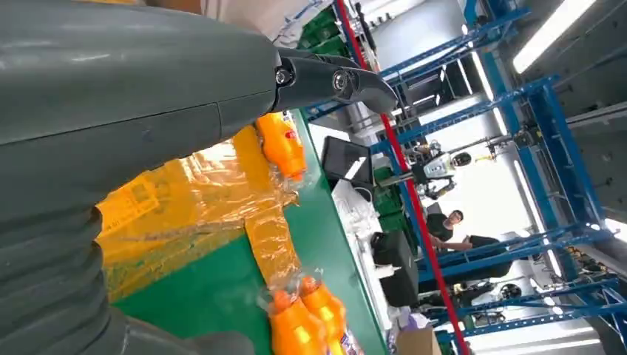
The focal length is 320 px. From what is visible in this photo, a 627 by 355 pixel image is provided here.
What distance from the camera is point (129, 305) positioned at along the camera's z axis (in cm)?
28.1

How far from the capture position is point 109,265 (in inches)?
10.79
